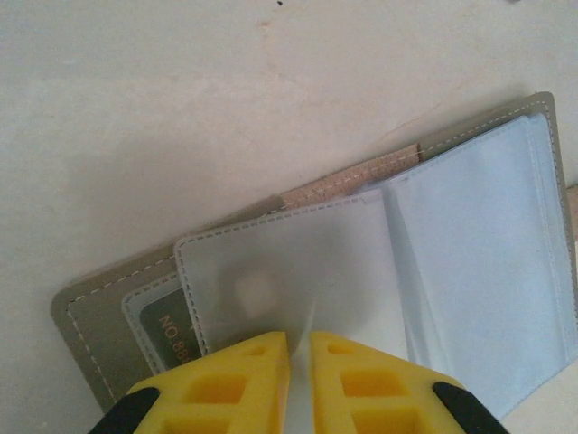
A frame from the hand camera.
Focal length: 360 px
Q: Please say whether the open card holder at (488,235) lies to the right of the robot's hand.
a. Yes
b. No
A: a
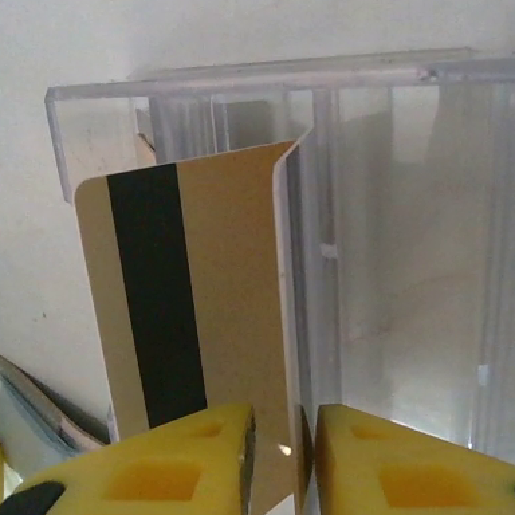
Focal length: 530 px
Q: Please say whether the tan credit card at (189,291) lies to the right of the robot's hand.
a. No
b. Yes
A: a
